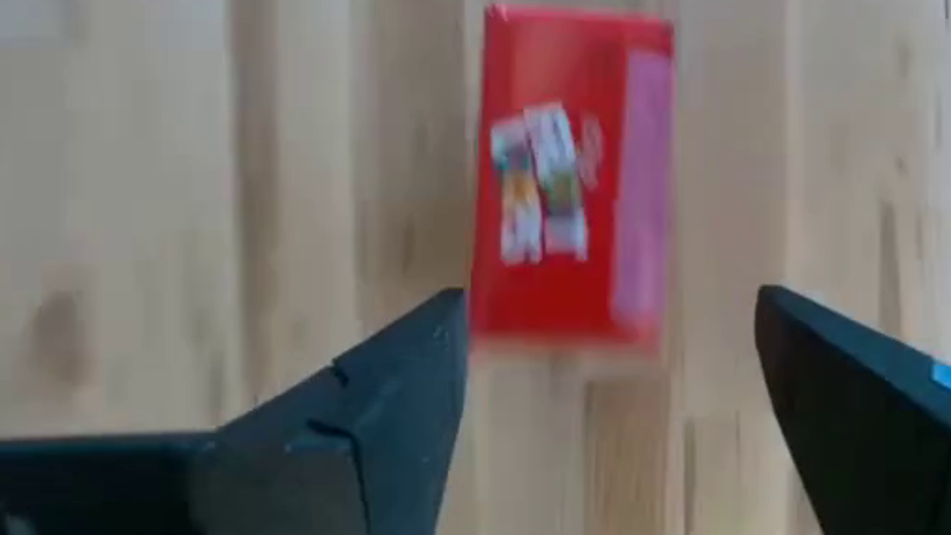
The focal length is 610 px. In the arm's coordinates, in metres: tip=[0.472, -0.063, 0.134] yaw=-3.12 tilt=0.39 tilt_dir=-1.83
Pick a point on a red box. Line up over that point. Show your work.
Red box: pixel (567, 279)
Going straight down, the gripper lands at: (610, 302)
Error right in the image ≈ -0.008 m
Error up in the image ≈ 0.005 m
Image right, in the arm's axes = (cos(yaw), sin(yaw)) = (cos(-3.12), sin(-3.12)) = (-1.000, -0.022)
Image up, in the arm's axes = (-sin(yaw), cos(yaw)) = (0.022, -1.000)
Move = error right × image right + error up × image up = -0.008 × (-1.000, -0.022) + 0.005 × (0.022, -1.000) = (0.008, -0.005) m
Goal = tip + move = (0.472, -0.063) + (0.008, -0.005) = (0.480, -0.068) m
Length of the move = √(0.008² + (-0.005)²) = 0.009 m
Lined up before moving (within 0.02 m)? 0.009 < 0.02, so yes
